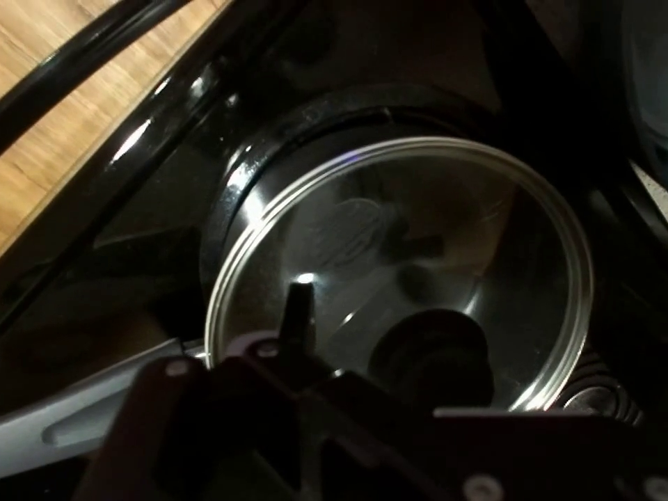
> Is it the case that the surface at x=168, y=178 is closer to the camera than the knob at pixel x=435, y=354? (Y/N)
N
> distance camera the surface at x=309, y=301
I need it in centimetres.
about 14.0 centimetres
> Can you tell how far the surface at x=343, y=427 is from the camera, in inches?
about 3.3 inches
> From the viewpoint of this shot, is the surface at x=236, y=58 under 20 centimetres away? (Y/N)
N
